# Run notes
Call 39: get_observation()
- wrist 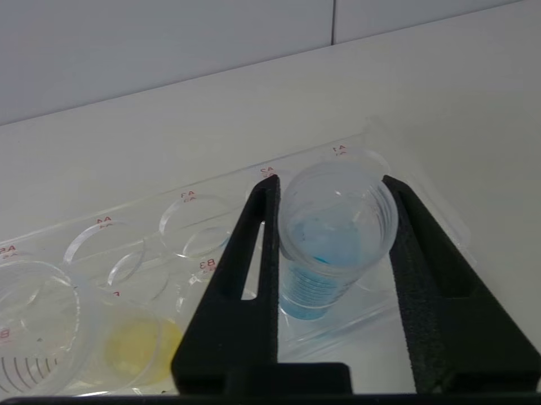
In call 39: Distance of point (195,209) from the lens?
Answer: 10.1 in
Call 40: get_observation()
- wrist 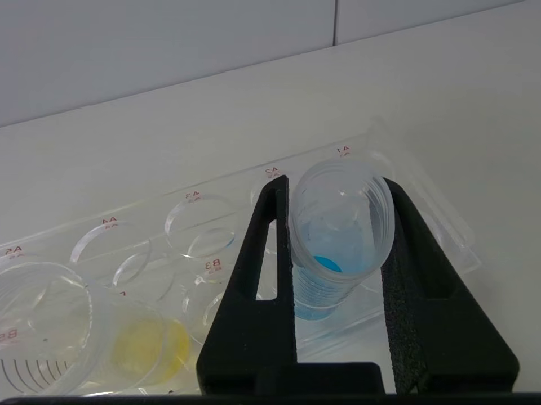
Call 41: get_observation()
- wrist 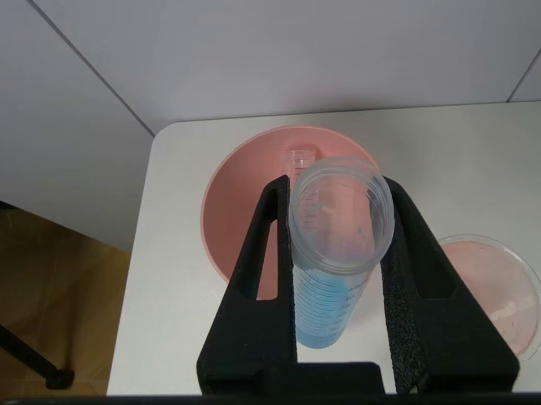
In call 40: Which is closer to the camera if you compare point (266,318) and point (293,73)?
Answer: point (266,318)
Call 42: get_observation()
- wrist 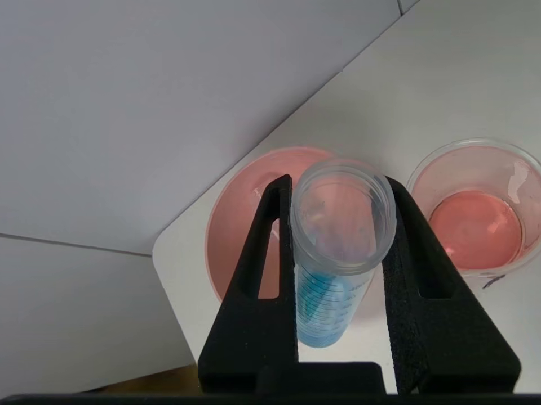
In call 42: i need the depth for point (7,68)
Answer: 9.1 in
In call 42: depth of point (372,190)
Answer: 4.2 in
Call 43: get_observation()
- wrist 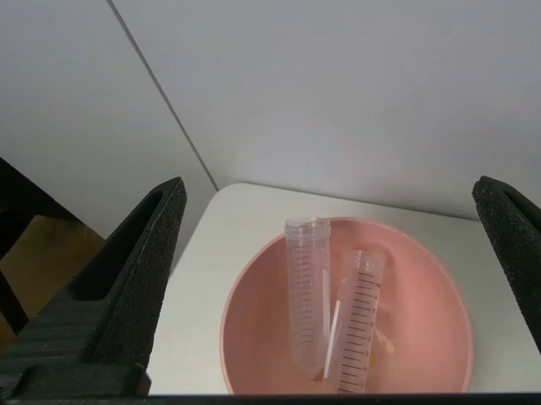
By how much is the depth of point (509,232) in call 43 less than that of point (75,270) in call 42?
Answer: 12.8 in
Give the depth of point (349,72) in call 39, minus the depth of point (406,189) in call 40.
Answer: 3.3 in
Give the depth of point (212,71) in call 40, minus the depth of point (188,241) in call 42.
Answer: -3.3 in
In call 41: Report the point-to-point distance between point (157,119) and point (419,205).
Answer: 11.9 in
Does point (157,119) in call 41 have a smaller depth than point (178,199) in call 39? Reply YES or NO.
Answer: NO
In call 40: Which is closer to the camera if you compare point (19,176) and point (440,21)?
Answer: point (19,176)
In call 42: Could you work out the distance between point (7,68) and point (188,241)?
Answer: 9.5 in
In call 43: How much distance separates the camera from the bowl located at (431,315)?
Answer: 9.3 in
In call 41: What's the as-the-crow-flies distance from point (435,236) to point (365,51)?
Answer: 7.1 in
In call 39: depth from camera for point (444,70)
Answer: 13.0 in
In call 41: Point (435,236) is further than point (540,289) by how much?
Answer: 5.0 in
